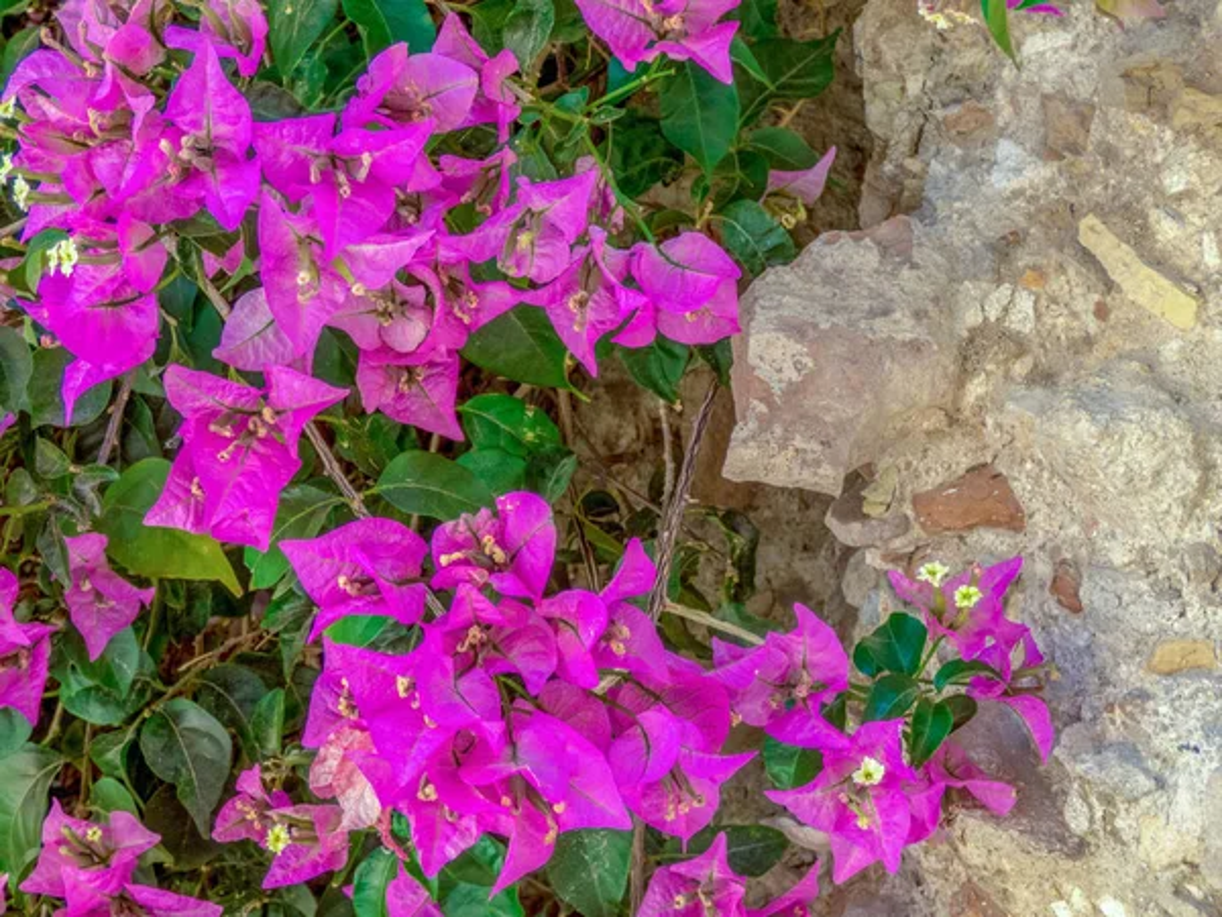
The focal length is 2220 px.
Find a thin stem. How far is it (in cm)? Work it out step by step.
Position in the image: (679, 504)
Edge pixels: (650, 616), (713, 380)
Size in the image = √((713 − 650)² + (616 − 380)²) = 244 px
Real size ≈ 7.1 cm
Distance = focal length × real size ÷ size in the image = 2220 × 7.1 ÷ 244 = 64.6 cm
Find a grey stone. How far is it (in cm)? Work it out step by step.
Position in the image: (838, 357)
Edge pixels: (758, 479), (917, 235)
Size in the image = √((917 − 758)² + (479 − 235)²) = 291 px
Real size ≈ 8.0 cm
Distance = focal length × real size ÷ size in the image = 2220 × 8.0 ÷ 291 = 61.0 cm
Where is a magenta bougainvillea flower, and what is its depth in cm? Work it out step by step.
Position in the image: (235, 451)
Edge pixels: (190, 530), (282, 367)
Size in the image = √((282 − 190)² + (530 − 367)²) = 187 px
Real size ≈ 4.7 cm
Distance = focal length × real size ÷ size in the image = 2220 × 4.7 ÷ 187 = 55.8 cm
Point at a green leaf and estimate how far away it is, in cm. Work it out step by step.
Position in the image: (151, 538)
Edge pixels: (108, 488), (239, 594)
Size in the image = √((239 − 108)² + (594 − 488)²) = 169 px
Real size ≈ 4.7 cm
Distance = focal length × real size ÷ size in the image = 2220 × 4.7 ÷ 169 = 61.7 cm
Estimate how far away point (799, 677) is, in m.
0.572
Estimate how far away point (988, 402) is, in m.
0.612
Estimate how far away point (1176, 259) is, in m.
0.583
